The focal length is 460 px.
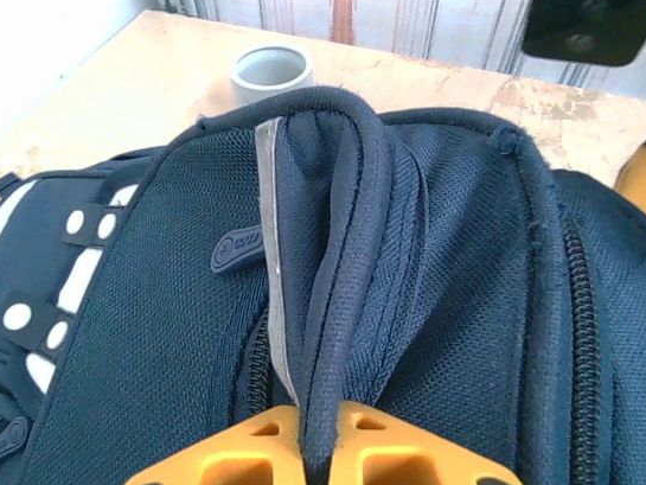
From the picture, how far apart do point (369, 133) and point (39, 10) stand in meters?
0.62

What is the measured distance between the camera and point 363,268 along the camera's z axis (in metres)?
0.08

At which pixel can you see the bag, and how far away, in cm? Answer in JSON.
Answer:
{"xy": [197, 199], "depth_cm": 13.8}

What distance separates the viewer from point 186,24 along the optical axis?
60.0 cm

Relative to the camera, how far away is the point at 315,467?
0.07 m

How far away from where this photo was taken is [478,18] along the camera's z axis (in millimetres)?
558

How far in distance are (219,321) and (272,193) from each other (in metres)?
0.04

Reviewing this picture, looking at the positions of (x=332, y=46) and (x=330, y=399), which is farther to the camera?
(x=332, y=46)

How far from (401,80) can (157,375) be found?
470 millimetres

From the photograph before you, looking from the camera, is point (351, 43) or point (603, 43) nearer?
point (603, 43)

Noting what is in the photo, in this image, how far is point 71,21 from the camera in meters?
0.58

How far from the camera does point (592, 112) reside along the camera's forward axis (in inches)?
19.07

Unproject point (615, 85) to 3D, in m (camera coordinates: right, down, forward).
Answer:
(0.349, -0.187, 0.561)

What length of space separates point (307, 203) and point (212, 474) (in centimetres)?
6.0

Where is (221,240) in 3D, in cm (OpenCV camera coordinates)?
(-2.9, -0.1, 12.9)

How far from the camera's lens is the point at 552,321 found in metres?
0.09

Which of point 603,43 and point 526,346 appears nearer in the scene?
point 526,346

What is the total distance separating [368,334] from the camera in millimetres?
92
